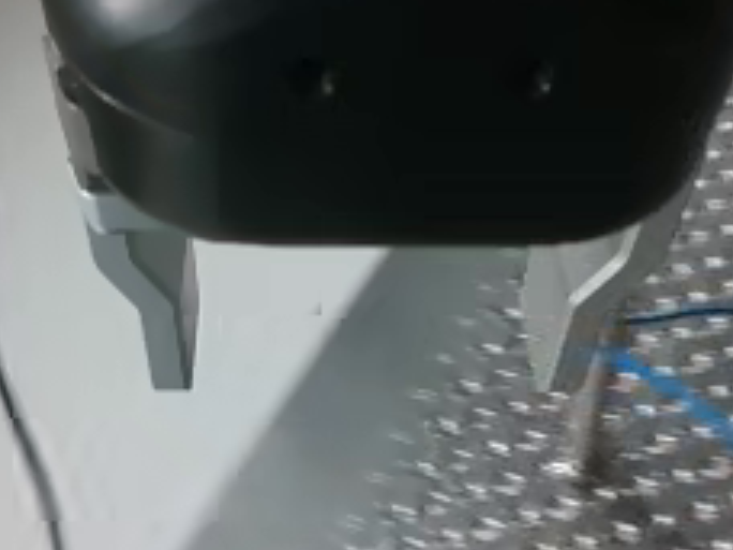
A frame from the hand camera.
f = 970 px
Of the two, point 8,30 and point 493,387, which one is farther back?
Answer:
point 8,30
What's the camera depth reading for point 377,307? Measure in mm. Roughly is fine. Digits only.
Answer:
410
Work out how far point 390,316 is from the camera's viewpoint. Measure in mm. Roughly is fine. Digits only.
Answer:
407
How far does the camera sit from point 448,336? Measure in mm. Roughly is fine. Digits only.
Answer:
398
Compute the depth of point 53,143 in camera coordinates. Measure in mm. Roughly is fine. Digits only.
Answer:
492
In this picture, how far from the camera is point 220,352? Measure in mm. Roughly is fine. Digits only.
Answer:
401
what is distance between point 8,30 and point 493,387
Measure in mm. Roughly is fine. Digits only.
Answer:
359
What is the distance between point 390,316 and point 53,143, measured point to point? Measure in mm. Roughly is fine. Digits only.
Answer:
208
